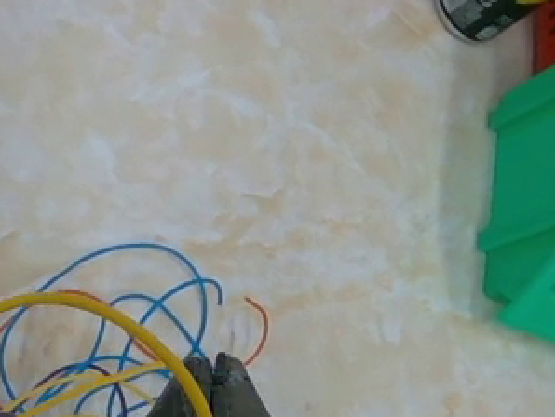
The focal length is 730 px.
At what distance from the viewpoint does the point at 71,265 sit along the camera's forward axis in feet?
1.090

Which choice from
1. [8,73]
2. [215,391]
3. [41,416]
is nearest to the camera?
[215,391]

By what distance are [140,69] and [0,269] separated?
0.433 feet

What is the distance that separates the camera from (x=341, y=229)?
0.417 m

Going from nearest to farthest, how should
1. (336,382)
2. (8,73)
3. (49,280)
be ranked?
(49,280)
(8,73)
(336,382)

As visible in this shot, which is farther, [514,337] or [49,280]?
[514,337]

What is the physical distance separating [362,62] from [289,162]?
9.5 cm

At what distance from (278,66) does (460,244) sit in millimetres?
156

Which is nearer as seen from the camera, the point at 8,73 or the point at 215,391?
the point at 215,391

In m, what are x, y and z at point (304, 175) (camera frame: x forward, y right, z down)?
(0.416, 0.014, -0.018)

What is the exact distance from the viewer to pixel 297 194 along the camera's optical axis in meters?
0.410

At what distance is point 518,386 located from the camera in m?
0.445

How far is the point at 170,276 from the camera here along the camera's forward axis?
1.165 ft

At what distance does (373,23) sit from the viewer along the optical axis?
48.2cm

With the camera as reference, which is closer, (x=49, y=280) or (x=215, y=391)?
(x=215, y=391)

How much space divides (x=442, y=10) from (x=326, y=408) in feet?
0.926

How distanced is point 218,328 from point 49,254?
9.1 cm

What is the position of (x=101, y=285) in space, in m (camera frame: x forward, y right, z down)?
(0.336, -0.083, 0.036)

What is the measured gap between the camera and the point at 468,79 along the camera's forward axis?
20.10 inches

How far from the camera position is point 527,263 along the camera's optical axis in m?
0.424

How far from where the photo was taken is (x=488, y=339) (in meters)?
0.445

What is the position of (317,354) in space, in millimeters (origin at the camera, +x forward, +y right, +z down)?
(382, 21, 77)

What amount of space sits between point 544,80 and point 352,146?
13.0 cm
